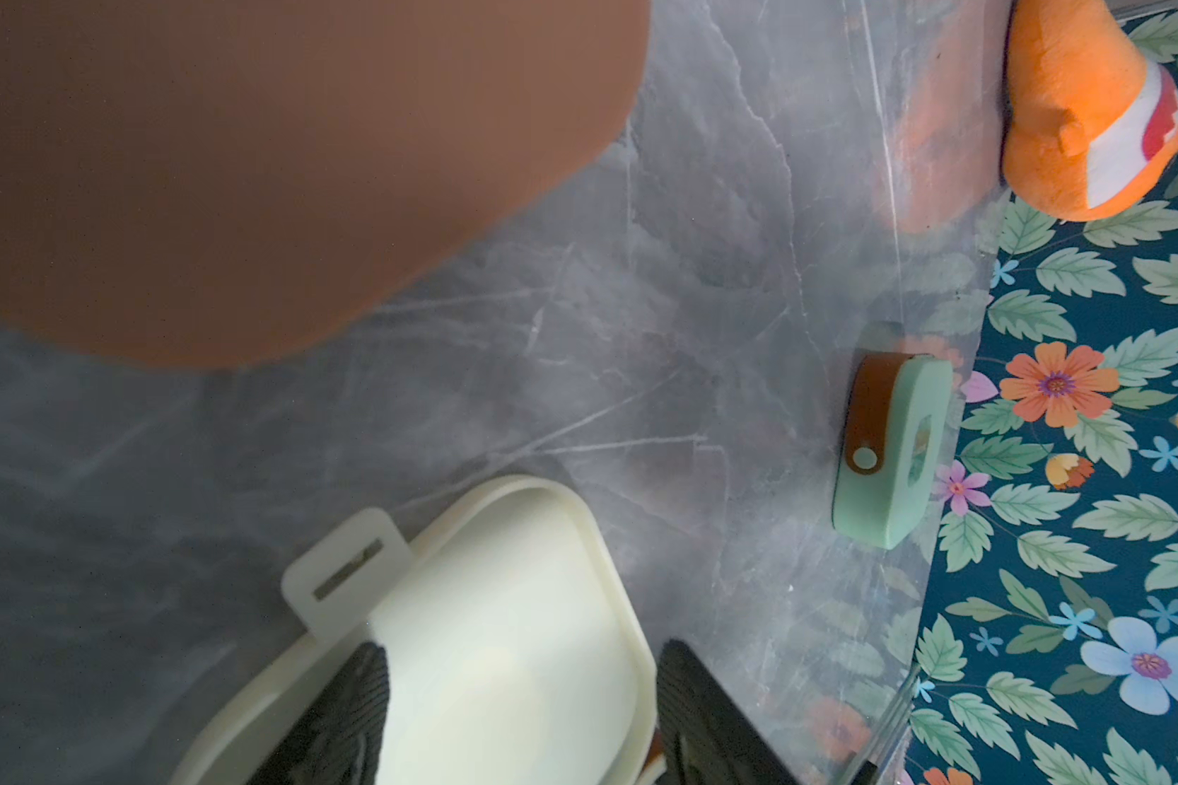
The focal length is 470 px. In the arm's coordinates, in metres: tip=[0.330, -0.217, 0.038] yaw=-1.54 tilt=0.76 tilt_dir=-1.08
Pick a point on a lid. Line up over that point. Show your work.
Lid: pixel (500, 559)
Where the gripper would land: (467, 611)
Error right in the image ~ 0.009 m
Error up in the image ~ 0.010 m
Image right, in the arm's axes = (cos(yaw), sin(yaw)) = (cos(-1.54), sin(-1.54)) = (0.031, -1.000)
Image up, in the arm's axes = (-sin(yaw), cos(yaw)) = (1.000, 0.031)
Move = error right * image right + error up * image up = 0.009 * (0.031, -1.000) + 0.010 * (1.000, 0.031) = (0.010, -0.009) m
Target = tip + move = (0.330, -0.217) + (0.010, -0.009) = (0.340, -0.226) m
Length of the move = sqrt(0.010**2 + (-0.009)**2) = 0.013 m
Lined up before moving (within 0.02 m)? 0.013 < 0.02, so yes
